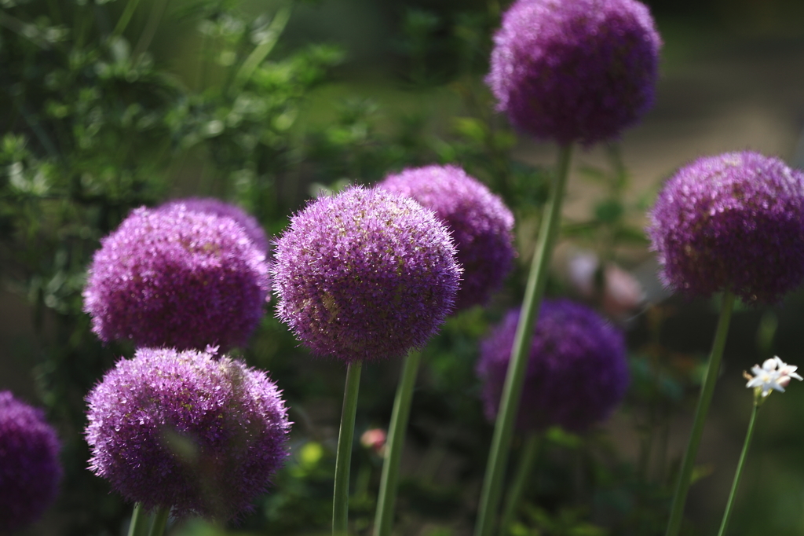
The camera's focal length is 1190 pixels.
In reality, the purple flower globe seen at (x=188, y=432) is eleven centimetres wide.
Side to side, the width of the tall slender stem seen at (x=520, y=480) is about one centimetre.
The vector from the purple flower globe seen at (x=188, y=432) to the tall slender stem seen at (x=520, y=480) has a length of forty-four centimetres.
